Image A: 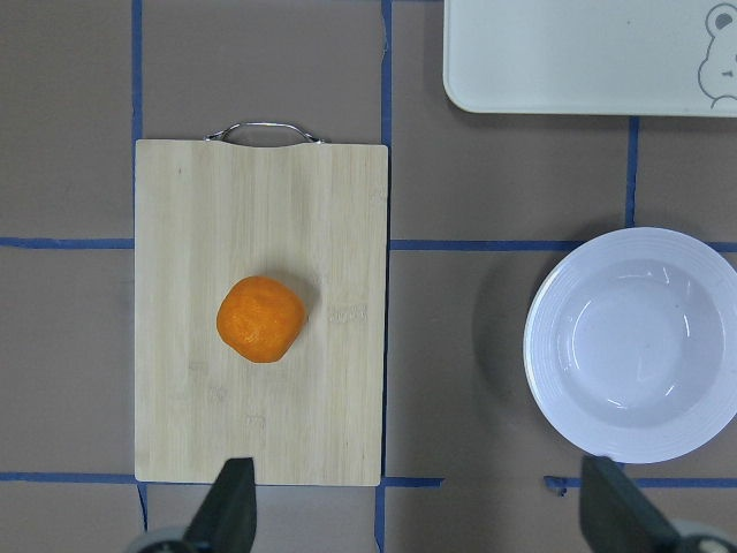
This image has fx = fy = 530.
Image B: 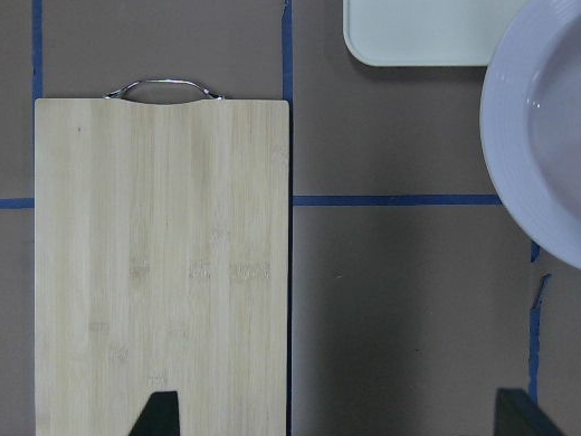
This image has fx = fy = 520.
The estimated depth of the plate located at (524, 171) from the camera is 14.4 in.
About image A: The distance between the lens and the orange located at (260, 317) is 17.6 in.
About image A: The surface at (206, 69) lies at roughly 20.0 in from the camera.
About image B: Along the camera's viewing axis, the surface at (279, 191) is 19.3 in out.
